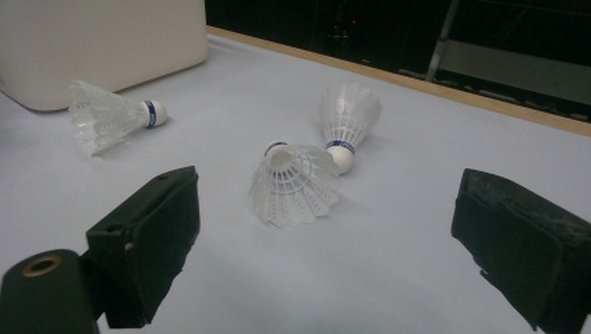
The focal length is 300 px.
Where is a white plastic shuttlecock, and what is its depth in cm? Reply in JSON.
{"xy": [109, 116], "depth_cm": 25.7}
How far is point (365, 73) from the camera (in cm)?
52.1
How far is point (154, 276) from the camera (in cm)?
6.8
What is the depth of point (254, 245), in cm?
21.0
